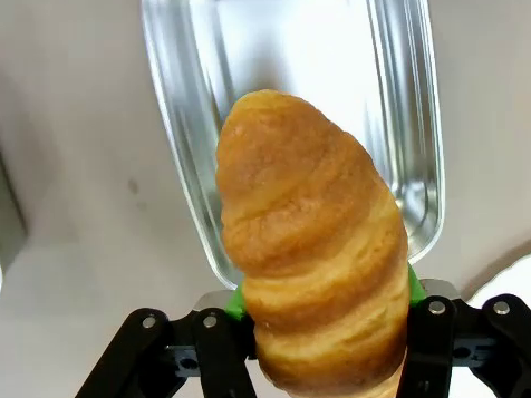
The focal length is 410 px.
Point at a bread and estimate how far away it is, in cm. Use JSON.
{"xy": [312, 246], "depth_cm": 9.5}
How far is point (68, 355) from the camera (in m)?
0.286
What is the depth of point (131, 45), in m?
0.216
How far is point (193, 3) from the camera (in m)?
0.206
